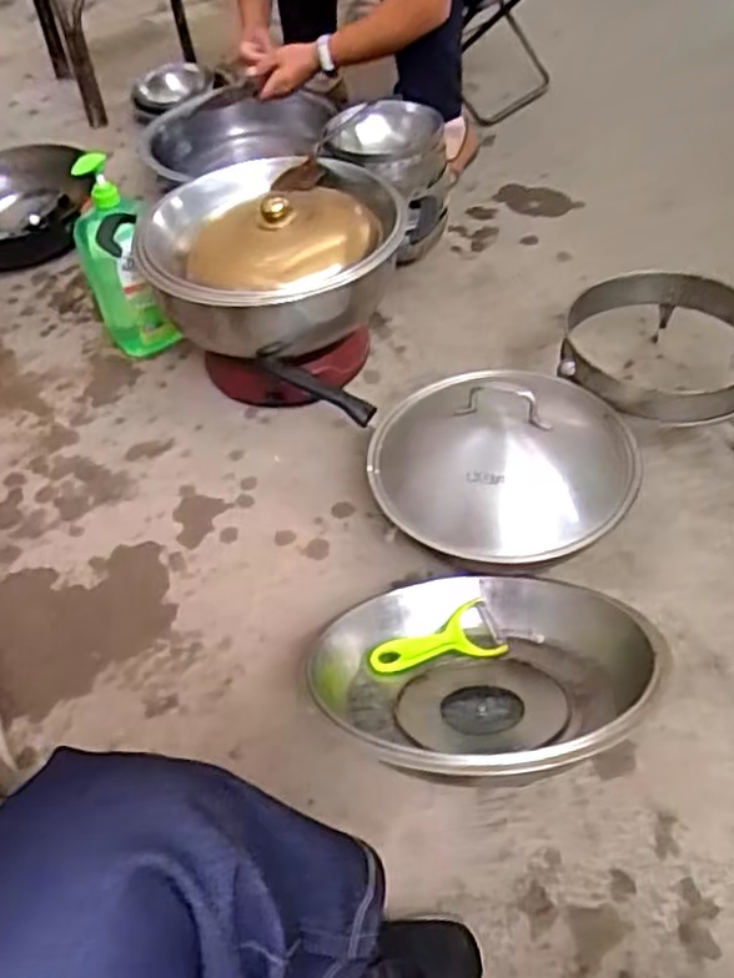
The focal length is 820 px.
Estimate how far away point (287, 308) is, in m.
1.060
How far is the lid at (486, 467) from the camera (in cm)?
93.6
